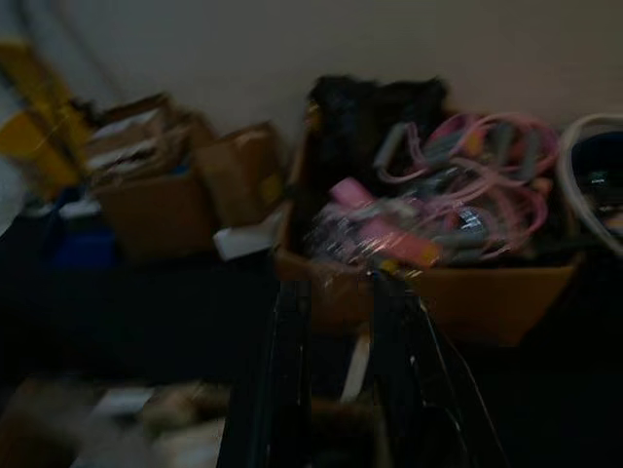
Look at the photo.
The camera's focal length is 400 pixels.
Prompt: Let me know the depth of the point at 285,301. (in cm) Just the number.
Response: 8.7

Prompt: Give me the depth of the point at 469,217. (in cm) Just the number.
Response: 66.7

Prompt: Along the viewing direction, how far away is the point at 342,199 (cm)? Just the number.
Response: 70.4

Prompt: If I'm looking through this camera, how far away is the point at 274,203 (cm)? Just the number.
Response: 100.5

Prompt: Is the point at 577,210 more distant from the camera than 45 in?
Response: No

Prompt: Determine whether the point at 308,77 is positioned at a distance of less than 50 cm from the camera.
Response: No

